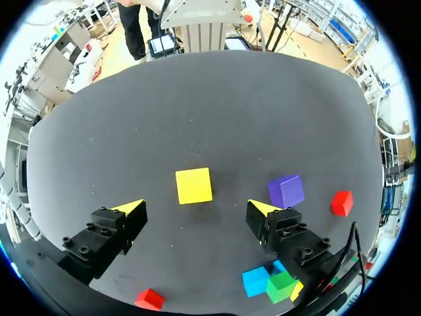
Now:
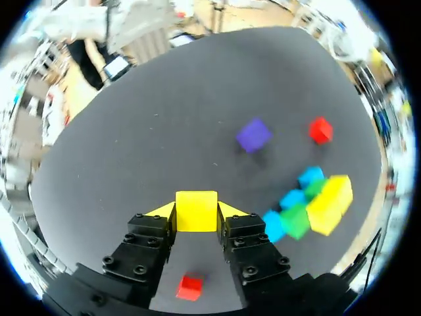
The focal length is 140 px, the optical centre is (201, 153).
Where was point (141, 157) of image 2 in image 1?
[150, 162]
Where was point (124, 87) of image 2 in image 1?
[161, 71]
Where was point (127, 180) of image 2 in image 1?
[126, 181]
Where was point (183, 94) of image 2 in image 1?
[227, 109]
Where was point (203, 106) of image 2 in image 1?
[245, 133]
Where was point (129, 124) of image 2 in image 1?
[151, 118]
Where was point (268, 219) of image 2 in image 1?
[256, 274]
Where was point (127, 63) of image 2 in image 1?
[175, 45]
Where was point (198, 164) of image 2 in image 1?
[212, 199]
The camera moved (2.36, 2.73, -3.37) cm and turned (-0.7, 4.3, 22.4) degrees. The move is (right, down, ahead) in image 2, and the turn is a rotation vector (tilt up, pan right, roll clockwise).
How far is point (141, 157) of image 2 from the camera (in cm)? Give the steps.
Same point in image 1: (150, 162)
Lens distortion: too large to triangulate
Estimated depth ≈ 18.2 cm
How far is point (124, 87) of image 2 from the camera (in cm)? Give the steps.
Same point in image 1: (161, 71)
Lens distortion: too large to triangulate
Estimated depth ≈ 20.2 cm
